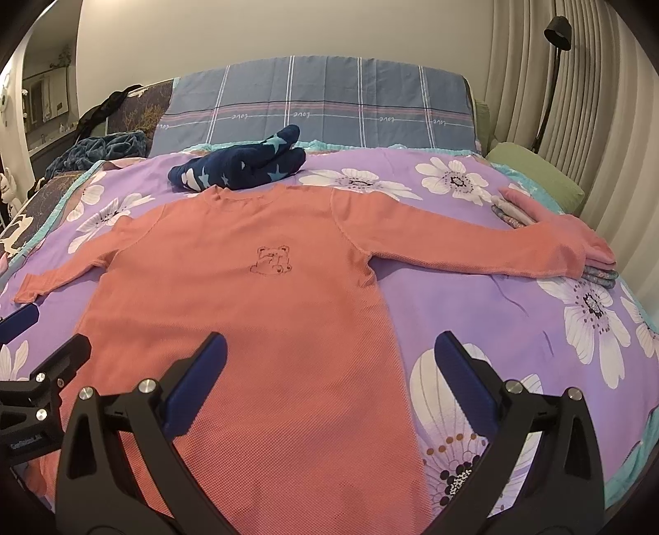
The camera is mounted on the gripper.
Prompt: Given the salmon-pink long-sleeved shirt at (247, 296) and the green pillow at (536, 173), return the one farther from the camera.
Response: The green pillow

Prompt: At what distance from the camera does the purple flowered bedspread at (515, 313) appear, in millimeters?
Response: Roughly 227 millimeters

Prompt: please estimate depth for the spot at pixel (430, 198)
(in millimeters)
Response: Roughly 507 millimeters

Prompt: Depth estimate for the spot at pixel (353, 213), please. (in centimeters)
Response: Roughly 36.6 centimeters

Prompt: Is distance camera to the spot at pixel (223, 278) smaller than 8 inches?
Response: No

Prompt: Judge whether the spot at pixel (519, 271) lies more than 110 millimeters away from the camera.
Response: Yes

